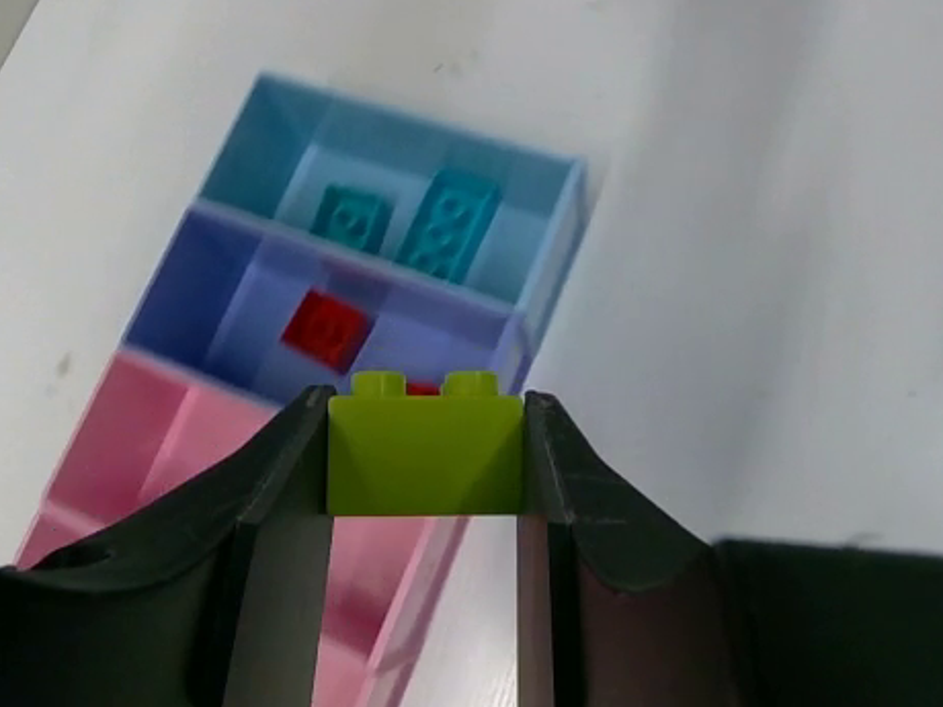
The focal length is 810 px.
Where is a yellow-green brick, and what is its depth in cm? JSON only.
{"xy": [411, 455], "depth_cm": 12.8}
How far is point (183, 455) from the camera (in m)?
0.413
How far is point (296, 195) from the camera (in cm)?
44.4
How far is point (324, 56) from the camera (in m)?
0.472
